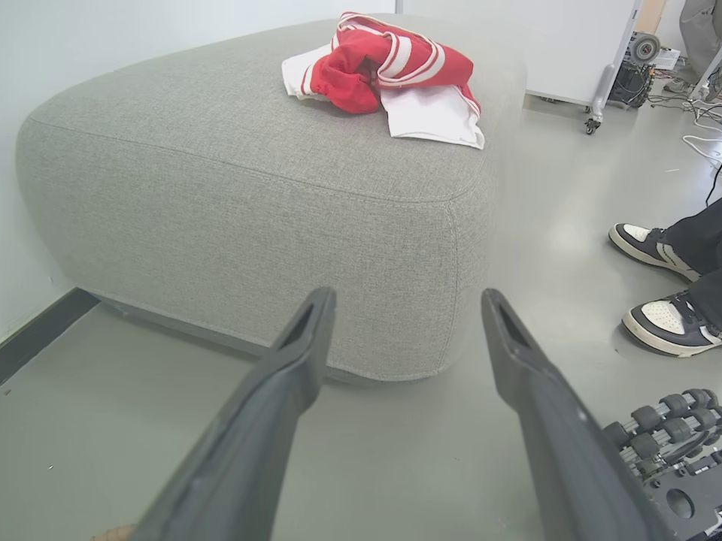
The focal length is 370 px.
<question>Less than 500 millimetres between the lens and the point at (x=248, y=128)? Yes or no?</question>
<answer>Yes</answer>
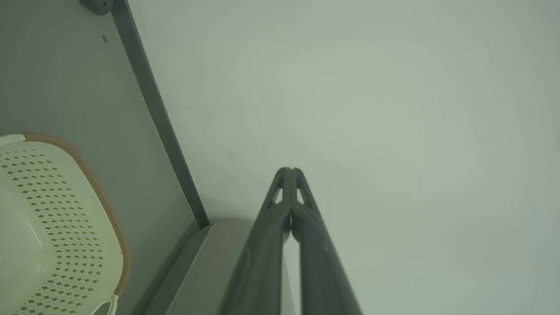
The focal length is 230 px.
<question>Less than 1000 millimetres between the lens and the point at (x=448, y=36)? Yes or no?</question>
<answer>Yes</answer>
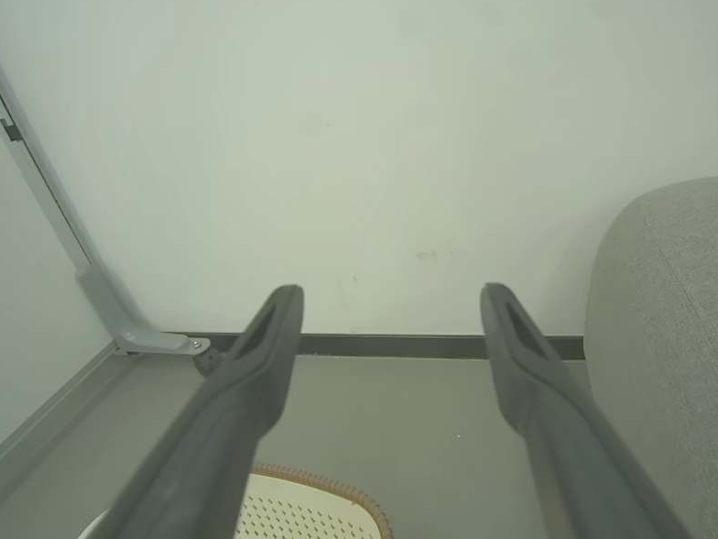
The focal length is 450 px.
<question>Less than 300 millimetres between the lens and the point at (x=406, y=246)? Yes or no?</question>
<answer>No</answer>
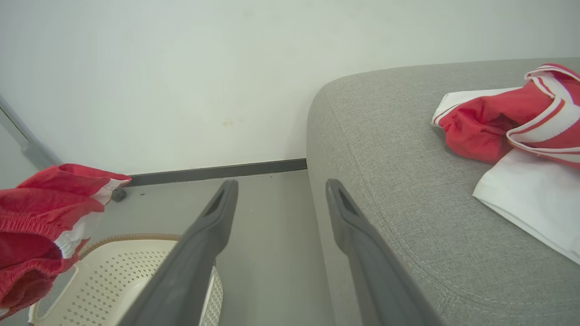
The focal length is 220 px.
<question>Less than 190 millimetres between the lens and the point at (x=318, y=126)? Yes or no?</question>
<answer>No</answer>
